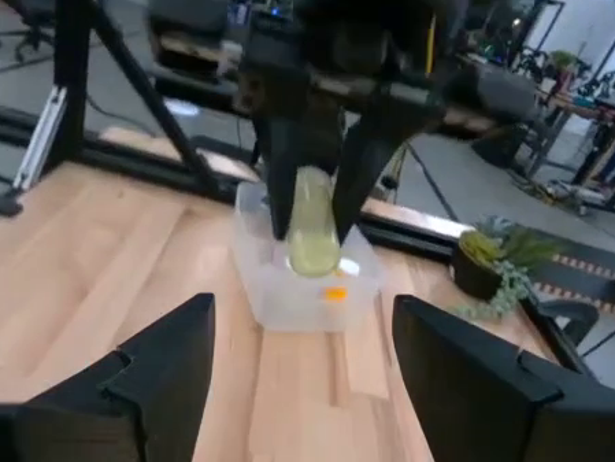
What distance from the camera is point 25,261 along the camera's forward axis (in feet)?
1.449

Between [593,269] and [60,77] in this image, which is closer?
[60,77]

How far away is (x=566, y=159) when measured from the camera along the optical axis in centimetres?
480.7

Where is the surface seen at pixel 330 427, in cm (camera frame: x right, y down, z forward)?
(2.0, 17.3, 39.4)

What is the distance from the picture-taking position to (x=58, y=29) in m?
0.552

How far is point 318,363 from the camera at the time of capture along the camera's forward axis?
17.96 inches

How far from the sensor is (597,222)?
4.160 m

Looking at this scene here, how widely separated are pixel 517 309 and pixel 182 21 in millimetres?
651

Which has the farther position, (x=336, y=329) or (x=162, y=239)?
(x=162, y=239)

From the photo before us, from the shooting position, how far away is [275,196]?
0.675 ft

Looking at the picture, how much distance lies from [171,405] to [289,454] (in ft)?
1.073

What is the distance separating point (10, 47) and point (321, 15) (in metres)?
4.434

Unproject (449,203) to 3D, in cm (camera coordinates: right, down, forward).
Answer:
(106.6, -20.7, 347.0)

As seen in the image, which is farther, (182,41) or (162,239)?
(162,239)

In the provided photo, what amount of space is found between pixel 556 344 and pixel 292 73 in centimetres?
58.0

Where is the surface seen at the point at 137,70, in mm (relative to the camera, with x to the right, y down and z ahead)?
(-233, -220, 590)

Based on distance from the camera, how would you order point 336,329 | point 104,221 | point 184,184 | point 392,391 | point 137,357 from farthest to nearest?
1. point 184,184
2. point 104,221
3. point 336,329
4. point 392,391
5. point 137,357

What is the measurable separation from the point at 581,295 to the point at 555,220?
1258 mm

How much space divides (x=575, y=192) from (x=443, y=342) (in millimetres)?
4987

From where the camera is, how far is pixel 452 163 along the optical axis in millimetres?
4435

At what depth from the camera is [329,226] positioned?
21.2 cm

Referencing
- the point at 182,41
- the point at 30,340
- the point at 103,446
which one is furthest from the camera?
the point at 30,340

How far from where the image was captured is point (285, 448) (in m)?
0.360
